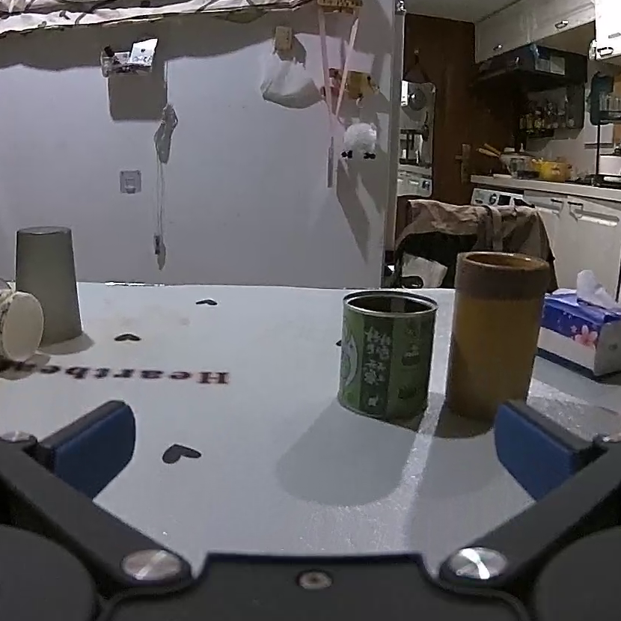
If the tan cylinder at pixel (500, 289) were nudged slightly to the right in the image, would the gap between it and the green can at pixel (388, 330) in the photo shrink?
no
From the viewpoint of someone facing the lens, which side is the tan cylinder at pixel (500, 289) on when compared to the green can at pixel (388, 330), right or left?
left
